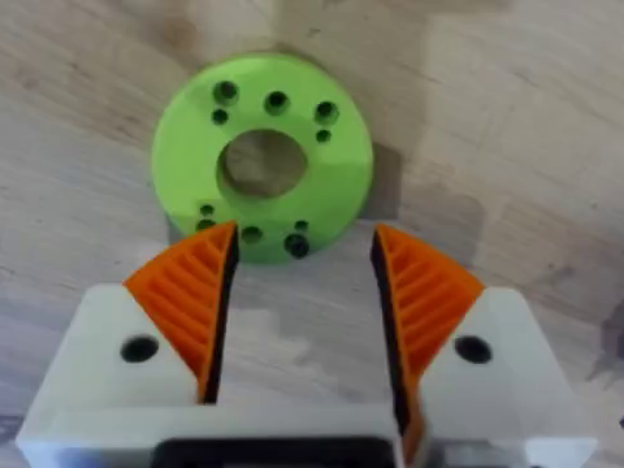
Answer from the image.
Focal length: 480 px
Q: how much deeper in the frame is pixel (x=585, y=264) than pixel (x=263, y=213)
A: Depth difference is 0.05 metres.
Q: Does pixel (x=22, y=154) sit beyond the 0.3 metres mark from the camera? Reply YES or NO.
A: NO
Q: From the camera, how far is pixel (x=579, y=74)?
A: Roughly 0.20 metres from the viewpoint.
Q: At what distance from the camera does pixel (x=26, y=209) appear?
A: The depth is 0.21 metres.
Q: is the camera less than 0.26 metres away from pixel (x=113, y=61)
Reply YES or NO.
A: YES
